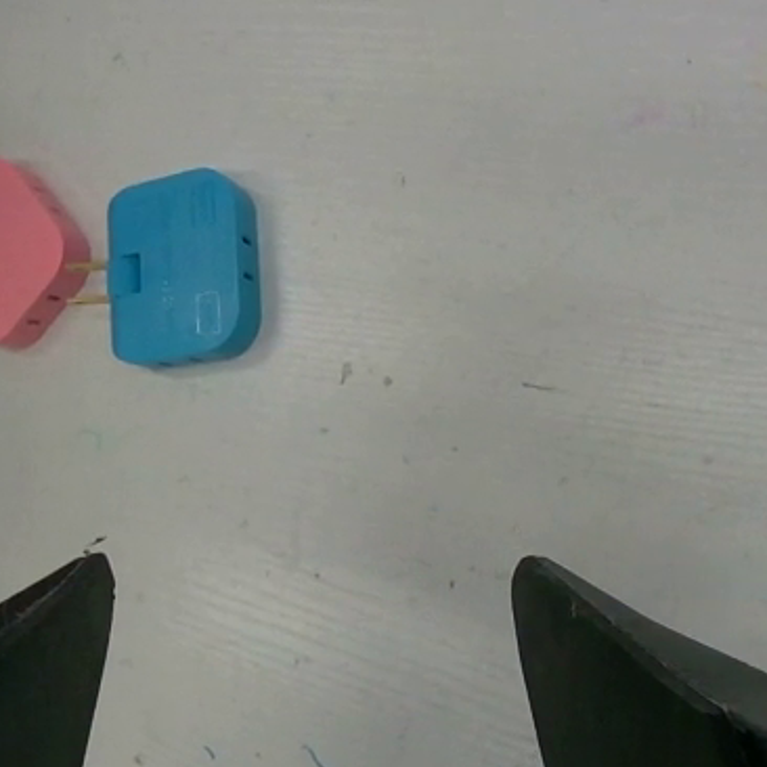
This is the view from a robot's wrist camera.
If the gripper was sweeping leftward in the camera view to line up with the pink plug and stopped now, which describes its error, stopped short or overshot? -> Stopped short
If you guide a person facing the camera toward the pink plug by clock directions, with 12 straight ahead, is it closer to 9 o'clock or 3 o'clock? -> 3 o'clock
